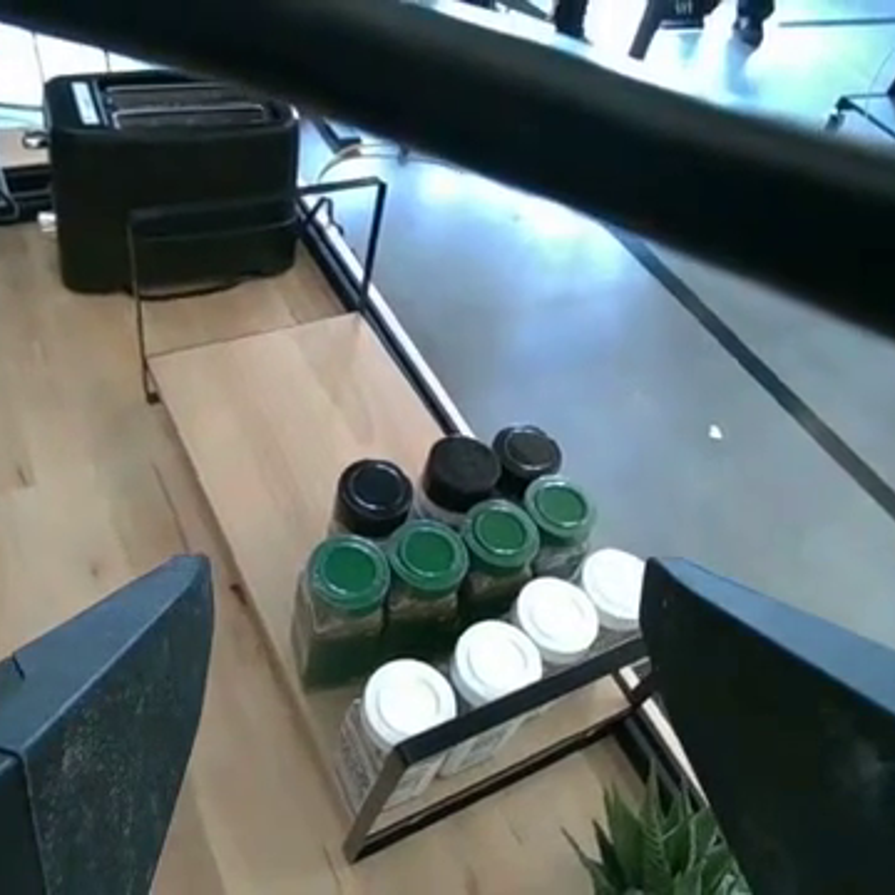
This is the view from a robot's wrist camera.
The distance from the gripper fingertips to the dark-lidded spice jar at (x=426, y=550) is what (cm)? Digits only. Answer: 33.2
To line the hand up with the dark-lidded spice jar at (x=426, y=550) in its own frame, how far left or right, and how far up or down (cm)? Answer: 2.8 to the right; 14.8 down
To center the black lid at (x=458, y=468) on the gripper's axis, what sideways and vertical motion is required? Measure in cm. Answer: 5.0 to the right; 12.0 down
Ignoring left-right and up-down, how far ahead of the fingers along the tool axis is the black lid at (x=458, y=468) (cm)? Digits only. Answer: 34.6
